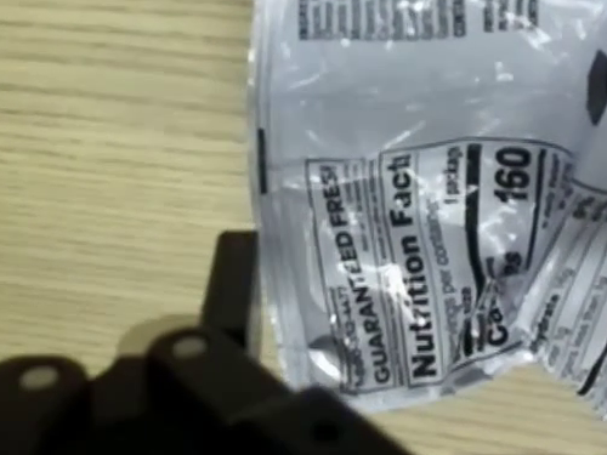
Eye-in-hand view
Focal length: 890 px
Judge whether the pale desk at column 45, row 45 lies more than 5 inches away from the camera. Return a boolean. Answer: True
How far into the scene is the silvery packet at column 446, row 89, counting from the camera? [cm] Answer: About 15.8 centimetres.
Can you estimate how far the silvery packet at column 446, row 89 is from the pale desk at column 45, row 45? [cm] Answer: About 9.2 centimetres.
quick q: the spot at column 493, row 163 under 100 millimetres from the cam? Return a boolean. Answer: False
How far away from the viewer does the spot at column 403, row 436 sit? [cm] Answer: About 21.7 centimetres.
